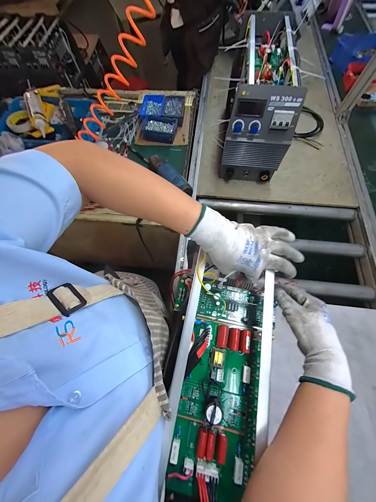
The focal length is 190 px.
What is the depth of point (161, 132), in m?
0.782
